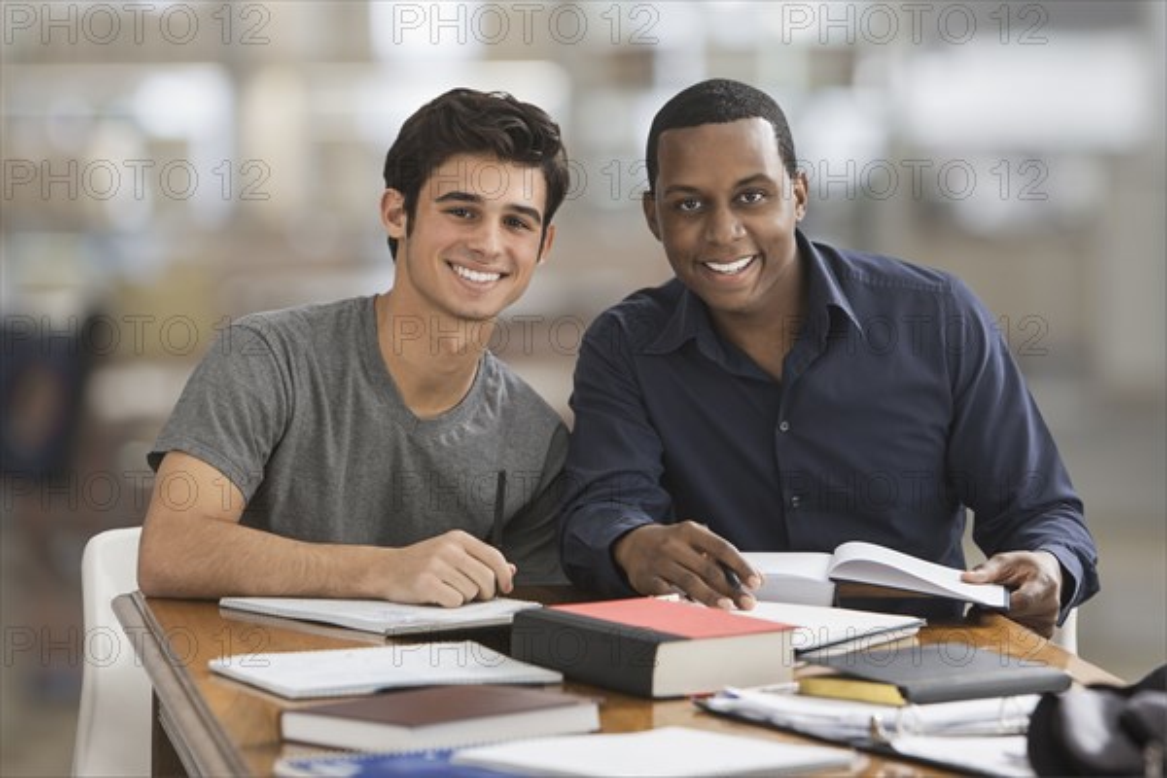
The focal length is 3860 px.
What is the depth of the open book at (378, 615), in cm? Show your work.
Edge pixels: (219, 605), (536, 607)
Real size ≈ 28.4 cm
Size in the image = √((536 - 219)² + (607 - 605)²) = 317 px
Distance from the camera = focal length · real size / size in the image = 3860 · 28.4 / 317 = 345.8 cm
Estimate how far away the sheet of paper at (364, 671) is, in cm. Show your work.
Edge pixels: (208, 664), (562, 680)
Real size ≈ 29.7 cm
Size in the image = √((562 - 208)² + (680 - 664)²) = 354 px
Distance from the camera = focal length · real size / size in the image = 3860 · 29.7 / 354 = 323.8 cm
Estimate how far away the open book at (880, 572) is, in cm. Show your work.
Edge pixels: (757, 589), (1009, 592)
Real size ≈ 22.8 cm
Size in the image = √((1009 - 757)² + (592 - 589)²) = 252 px
Distance from the camera = focal length · real size / size in the image = 3860 · 22.8 / 252 = 349.2 cm
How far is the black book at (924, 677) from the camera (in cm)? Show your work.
Edge pixels: (810, 660), (1071, 682)
Real size ≈ 21.7 cm
Size in the image = √((1071 - 810)² + (682 - 660)²) = 262 px
Distance from the camera = focal length · real size / size in the image = 3860 · 21.7 / 262 = 319.7 cm
